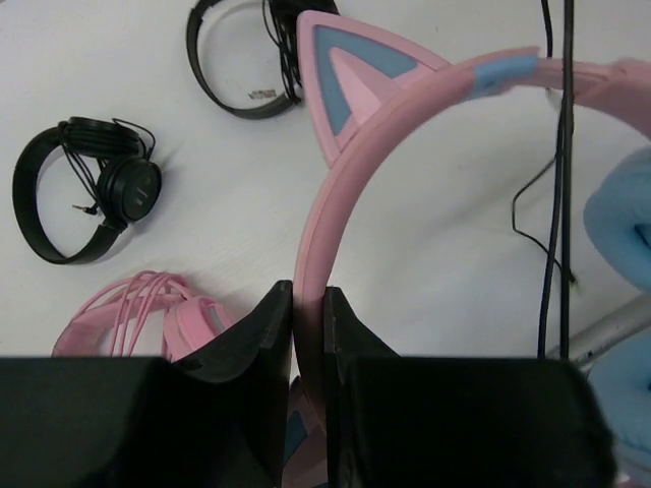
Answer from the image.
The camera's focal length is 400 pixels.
Question: Is the surface at column 141, row 161 located more distant from the camera compared to the surface at column 43, row 31?
A) No
B) Yes
Answer: A

Question: I'd like the distance from the camera to the surface at column 376, row 272.
A) 403mm
B) 245mm
C) 149mm
Answer: A

Question: Tell me how much more distant the surface at column 113, row 256 is than the surface at column 619, row 224.
A) 157mm
B) 88mm
C) 280mm
Answer: C

Question: Let me check the distance from the surface at column 141, row 161 to the surface at column 619, row 224.
A) 395mm
B) 1246mm
C) 701mm
Answer: A

Question: Please tell me the depth of the surface at column 40, row 295 as seen from the camera.
A) 699mm
B) 439mm
Answer: B

